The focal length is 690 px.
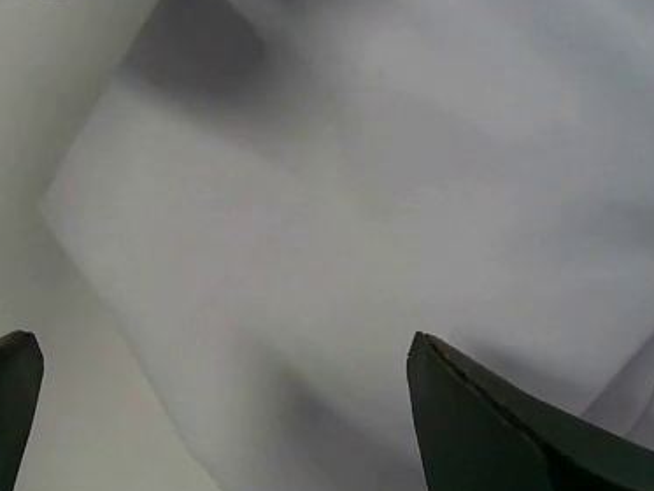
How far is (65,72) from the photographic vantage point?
0.361 meters

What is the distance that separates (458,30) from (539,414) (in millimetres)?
152

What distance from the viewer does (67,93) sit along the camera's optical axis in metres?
0.360

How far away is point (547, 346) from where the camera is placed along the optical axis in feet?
0.667

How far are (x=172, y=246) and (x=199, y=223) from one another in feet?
0.063

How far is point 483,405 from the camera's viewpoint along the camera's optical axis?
106 mm

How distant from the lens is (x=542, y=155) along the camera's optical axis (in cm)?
20.4

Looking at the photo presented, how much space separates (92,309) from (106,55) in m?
0.129

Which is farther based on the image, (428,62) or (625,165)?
(428,62)

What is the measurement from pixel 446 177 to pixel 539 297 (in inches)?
1.84

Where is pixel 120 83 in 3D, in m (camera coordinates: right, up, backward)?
(-0.100, 0.078, -0.326)

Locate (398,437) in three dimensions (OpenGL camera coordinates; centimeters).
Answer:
(2.4, -6.4, -23.2)

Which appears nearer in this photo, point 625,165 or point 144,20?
point 625,165

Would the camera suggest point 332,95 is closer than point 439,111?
No

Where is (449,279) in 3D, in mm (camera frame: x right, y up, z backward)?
(38, -11, -223)

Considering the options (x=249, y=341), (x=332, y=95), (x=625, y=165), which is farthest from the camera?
(x=249, y=341)

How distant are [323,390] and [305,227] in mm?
61

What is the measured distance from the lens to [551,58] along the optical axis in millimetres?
204

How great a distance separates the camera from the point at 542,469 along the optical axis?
0.278 feet

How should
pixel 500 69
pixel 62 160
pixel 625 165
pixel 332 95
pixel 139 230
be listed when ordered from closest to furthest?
1. pixel 625 165
2. pixel 500 69
3. pixel 332 95
4. pixel 139 230
5. pixel 62 160

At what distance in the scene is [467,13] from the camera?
0.720ft

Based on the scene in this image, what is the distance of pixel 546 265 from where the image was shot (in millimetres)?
205

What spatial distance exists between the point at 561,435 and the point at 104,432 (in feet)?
0.949
